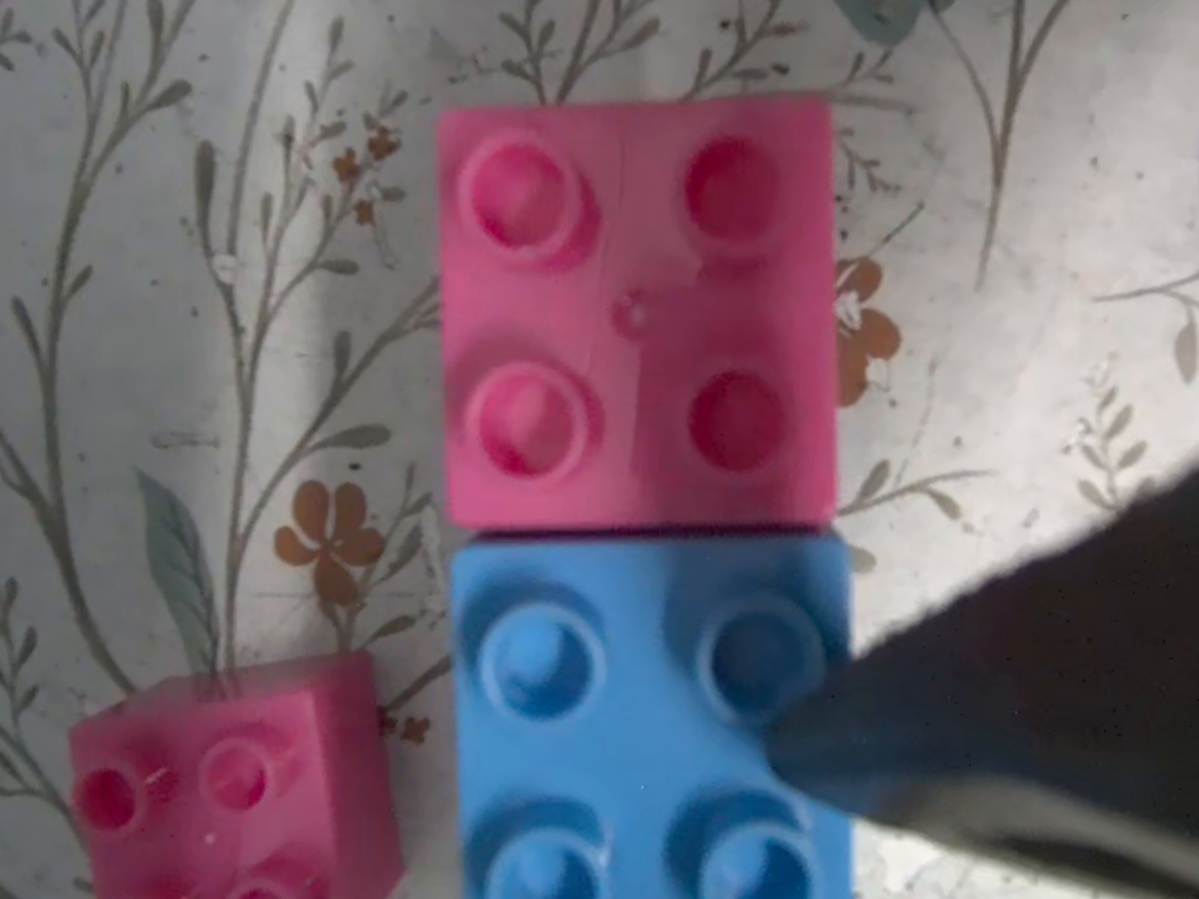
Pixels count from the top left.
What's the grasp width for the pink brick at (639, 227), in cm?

around 3.1 cm

